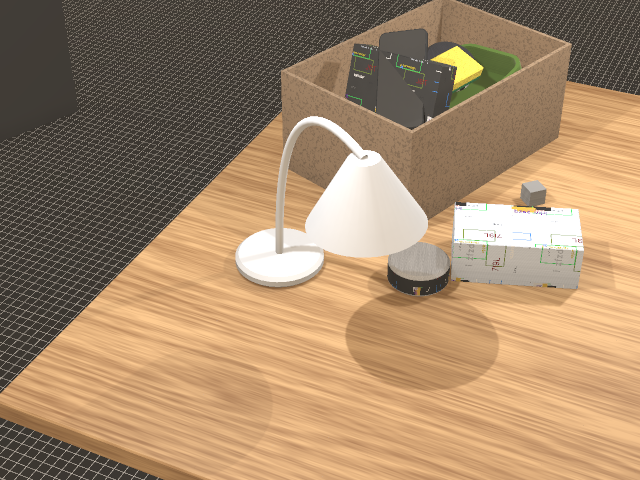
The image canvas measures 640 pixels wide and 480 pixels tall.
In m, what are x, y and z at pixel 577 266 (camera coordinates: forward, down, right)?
(1.490, 0.036, 0.346)

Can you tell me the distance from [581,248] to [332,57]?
50.9cm

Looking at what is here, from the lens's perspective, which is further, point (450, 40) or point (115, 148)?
point (115, 148)

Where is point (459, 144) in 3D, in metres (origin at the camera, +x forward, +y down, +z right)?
(1.619, -0.139, 0.204)

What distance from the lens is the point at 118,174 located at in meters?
3.095

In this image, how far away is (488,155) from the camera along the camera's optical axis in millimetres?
1694

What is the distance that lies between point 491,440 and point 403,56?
61.3 centimetres

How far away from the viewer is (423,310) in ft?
4.850

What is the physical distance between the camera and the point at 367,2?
401.0cm

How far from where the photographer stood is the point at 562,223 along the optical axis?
1523 millimetres

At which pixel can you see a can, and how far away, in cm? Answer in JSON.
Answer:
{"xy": [419, 270], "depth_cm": 149.1}

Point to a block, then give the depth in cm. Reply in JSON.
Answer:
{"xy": [533, 193], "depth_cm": 165.8}

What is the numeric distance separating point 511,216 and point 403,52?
0.303 metres

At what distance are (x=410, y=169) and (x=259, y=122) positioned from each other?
5.954 ft

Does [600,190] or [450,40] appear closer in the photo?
[600,190]

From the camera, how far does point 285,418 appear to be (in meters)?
1.319

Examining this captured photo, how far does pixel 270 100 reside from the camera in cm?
343.1

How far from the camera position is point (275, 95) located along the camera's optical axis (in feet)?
11.340

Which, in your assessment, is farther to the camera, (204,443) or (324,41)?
(324,41)
